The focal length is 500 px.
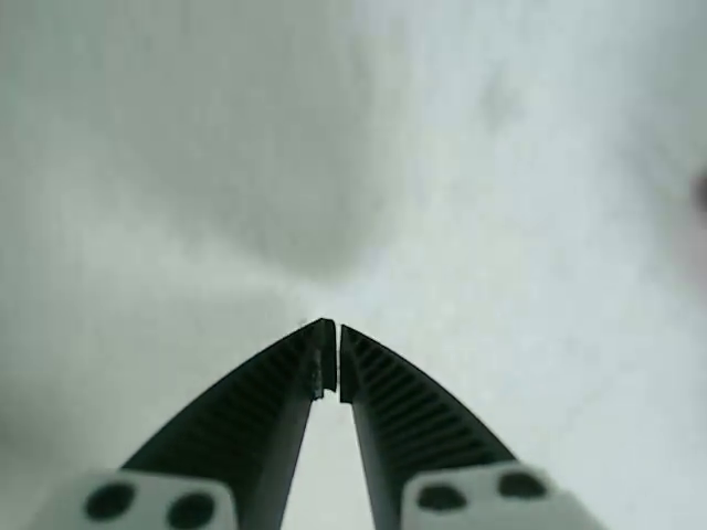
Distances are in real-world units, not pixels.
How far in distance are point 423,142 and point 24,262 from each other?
109 millimetres

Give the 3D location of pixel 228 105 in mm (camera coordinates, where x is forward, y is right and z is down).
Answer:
(116, -28, -35)

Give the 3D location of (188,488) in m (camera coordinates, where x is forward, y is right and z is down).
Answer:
(0.073, -0.023, 0.033)

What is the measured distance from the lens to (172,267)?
134mm

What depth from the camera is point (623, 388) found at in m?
0.147

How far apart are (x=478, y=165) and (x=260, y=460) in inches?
3.23

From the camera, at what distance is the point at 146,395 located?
15.1 cm

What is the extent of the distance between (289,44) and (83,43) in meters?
0.046

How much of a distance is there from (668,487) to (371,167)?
0.474 ft

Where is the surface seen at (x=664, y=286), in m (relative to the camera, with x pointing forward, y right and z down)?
(0.134, 0.084, 0.008)

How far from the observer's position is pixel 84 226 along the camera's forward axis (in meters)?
0.130

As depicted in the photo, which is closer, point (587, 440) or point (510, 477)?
point (510, 477)

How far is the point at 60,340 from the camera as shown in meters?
0.143

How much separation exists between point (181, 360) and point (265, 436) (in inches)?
2.62

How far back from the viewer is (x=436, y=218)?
12.7cm

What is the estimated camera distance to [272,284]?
0.136 m

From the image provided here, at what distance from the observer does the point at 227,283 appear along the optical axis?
136 mm

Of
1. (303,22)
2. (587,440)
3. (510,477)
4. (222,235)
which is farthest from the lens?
(587,440)

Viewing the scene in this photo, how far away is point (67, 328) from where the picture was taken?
0.142 meters

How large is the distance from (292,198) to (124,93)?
4.5cm

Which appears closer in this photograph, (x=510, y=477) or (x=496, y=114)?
(x=510, y=477)

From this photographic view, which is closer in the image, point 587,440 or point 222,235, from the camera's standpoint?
point 222,235

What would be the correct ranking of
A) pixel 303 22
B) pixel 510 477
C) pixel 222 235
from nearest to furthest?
pixel 510 477, pixel 303 22, pixel 222 235
